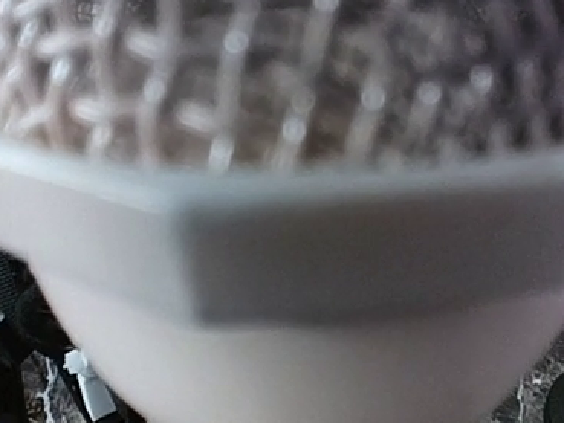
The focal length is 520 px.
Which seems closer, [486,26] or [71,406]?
[486,26]

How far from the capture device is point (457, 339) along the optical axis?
4.8 cm

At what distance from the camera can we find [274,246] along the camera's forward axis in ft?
0.133

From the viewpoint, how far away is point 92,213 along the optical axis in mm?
43

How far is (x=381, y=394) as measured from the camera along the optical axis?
49mm

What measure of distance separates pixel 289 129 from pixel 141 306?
0.81 inches

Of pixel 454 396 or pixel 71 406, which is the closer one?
pixel 454 396

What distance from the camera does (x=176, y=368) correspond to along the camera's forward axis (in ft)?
0.162

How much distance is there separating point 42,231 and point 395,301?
1.30 inches

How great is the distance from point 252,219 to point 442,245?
0.016m

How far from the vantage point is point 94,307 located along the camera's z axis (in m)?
0.049

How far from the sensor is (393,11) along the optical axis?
37 mm

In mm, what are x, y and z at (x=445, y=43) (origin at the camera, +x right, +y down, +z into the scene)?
(13, -13, 38)

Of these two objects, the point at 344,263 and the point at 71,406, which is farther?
the point at 71,406

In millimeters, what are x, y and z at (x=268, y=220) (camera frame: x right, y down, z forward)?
(-1, 1, 40)

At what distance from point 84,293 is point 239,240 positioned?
19mm

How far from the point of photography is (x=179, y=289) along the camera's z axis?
4.3 centimetres

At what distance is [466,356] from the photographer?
0.049 meters

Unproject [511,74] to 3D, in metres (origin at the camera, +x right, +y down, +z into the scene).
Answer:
(0.019, -0.011, 0.040)

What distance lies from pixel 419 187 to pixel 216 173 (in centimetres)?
1.6
